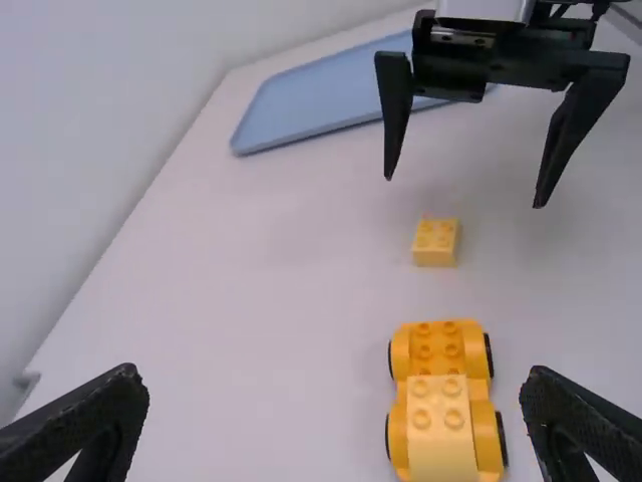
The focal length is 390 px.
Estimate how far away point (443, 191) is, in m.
0.374
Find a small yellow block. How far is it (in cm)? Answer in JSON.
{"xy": [435, 241], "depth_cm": 30.5}
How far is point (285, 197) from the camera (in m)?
0.457
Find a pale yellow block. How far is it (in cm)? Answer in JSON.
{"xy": [439, 426], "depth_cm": 19.2}
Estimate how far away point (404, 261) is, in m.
0.328
